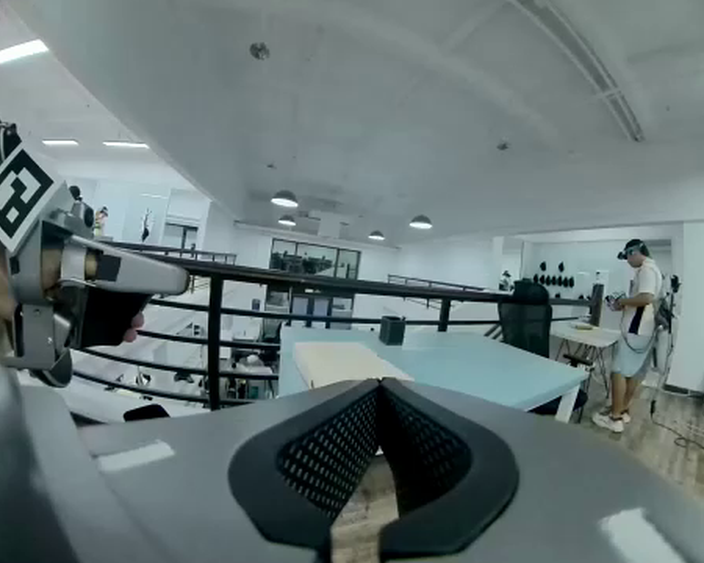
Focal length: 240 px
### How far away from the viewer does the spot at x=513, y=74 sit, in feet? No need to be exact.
6

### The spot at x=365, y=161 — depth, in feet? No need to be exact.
14

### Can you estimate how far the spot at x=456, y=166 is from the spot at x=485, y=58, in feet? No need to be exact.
8

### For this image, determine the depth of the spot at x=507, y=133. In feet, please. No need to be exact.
9

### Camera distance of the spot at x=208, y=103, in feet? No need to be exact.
8

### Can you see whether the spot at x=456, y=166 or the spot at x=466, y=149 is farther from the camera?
spot at x=456, y=166

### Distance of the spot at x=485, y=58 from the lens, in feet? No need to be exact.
6

